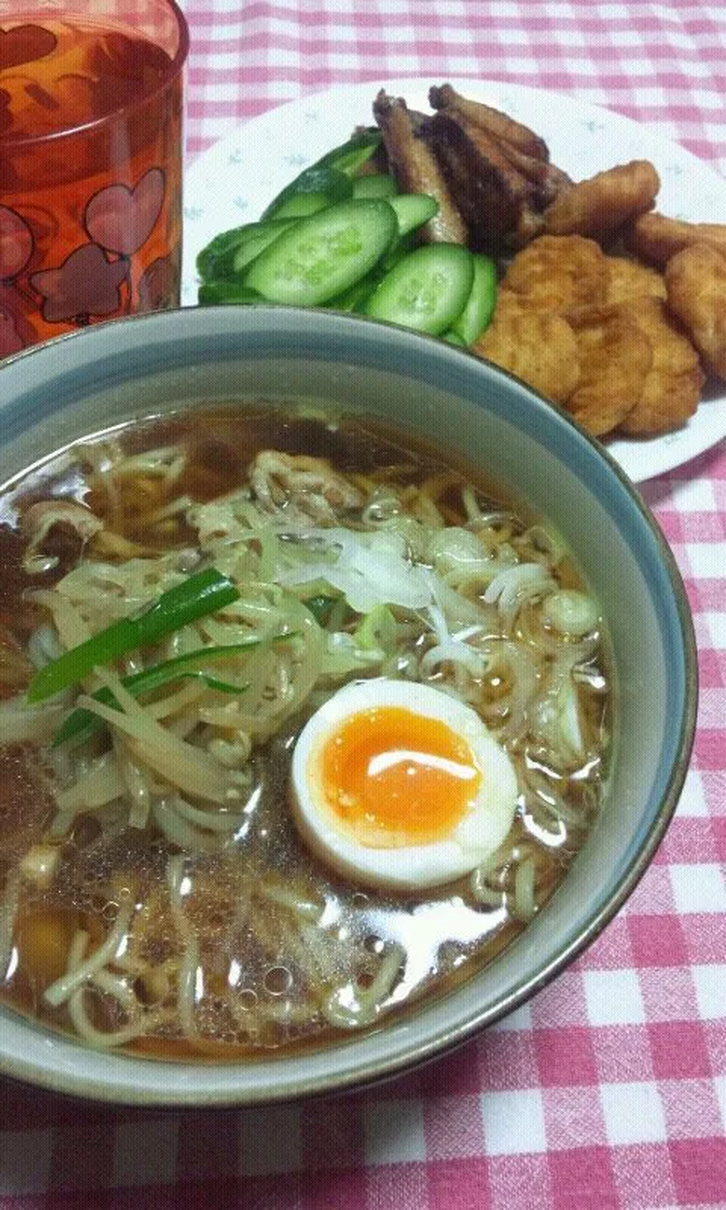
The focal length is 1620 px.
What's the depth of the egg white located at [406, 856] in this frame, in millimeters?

347

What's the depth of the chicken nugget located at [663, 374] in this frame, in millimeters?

481

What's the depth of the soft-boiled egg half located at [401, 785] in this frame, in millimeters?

357

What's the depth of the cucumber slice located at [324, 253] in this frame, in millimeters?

498

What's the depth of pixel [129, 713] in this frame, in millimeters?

342

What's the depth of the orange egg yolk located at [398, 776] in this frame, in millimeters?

358

